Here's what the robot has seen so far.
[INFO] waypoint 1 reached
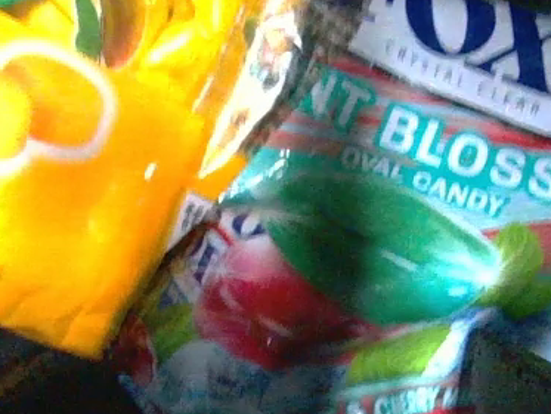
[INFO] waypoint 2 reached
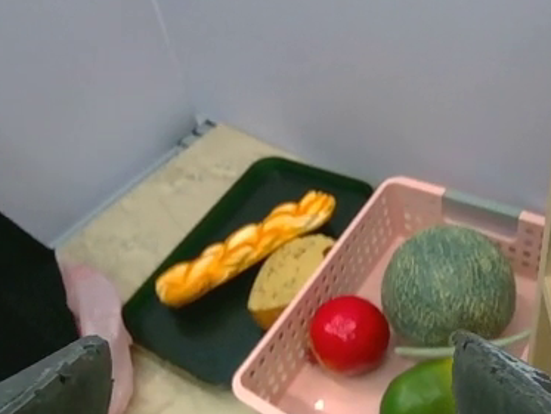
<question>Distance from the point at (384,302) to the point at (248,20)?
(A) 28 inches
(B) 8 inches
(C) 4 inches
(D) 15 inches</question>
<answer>D</answer>
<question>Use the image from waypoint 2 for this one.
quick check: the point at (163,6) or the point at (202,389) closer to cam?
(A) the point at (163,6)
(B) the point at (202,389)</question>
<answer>B</answer>
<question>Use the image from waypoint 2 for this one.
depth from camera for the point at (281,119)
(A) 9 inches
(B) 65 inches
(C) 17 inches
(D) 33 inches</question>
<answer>D</answer>
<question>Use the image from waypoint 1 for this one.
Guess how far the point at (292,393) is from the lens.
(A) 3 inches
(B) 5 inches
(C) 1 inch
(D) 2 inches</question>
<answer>B</answer>
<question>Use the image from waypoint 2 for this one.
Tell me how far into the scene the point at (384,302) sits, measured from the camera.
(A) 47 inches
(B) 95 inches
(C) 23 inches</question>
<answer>C</answer>
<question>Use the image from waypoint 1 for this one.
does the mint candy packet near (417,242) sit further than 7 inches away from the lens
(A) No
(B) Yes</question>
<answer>A</answer>
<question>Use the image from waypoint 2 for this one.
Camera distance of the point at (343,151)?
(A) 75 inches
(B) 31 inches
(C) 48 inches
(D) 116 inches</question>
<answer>B</answer>
